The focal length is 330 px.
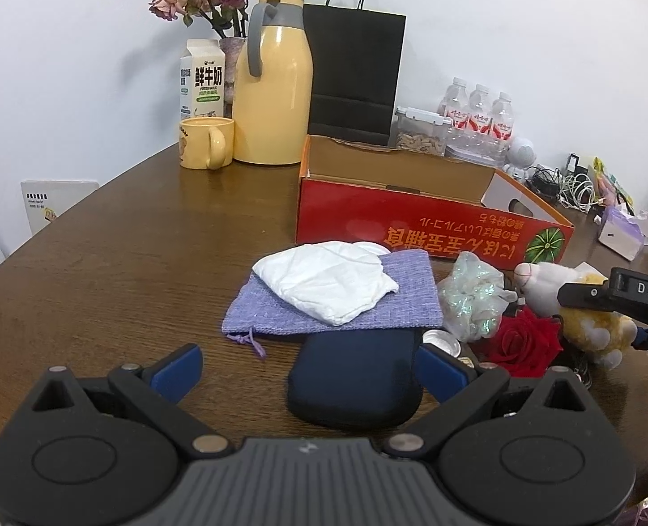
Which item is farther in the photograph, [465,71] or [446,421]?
[465,71]

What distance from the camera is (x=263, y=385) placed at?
187 millimetres

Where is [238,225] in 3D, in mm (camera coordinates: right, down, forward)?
(-93, -41, 356)

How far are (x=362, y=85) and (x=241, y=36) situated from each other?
0.269 meters

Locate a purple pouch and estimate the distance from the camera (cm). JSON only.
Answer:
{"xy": [409, 296], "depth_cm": 20.7}

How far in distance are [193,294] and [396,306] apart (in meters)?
0.154

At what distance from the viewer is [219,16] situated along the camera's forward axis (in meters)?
0.519

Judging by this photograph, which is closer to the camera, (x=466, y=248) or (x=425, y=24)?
(x=466, y=248)

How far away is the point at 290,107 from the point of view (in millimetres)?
519

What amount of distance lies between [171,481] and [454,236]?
0.324m

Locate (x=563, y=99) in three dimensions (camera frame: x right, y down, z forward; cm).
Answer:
(65.2, -44.0, 65.0)

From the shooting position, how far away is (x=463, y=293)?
0.222 metres

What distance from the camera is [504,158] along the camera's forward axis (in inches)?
28.12

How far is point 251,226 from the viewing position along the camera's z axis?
356 millimetres

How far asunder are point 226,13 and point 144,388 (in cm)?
70.2

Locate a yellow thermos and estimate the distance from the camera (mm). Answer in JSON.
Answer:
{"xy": [274, 85], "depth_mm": 487}

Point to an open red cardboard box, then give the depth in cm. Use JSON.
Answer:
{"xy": [427, 229], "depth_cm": 31.6}

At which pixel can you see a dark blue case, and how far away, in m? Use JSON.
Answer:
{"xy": [356, 372], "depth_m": 0.168}

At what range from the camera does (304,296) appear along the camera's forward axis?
0.208 meters

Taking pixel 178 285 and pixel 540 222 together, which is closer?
pixel 178 285

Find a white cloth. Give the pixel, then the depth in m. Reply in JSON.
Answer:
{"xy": [329, 278], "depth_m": 0.223}

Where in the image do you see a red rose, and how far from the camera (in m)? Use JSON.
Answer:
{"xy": [524, 343], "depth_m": 0.183}

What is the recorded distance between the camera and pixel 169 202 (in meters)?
0.391
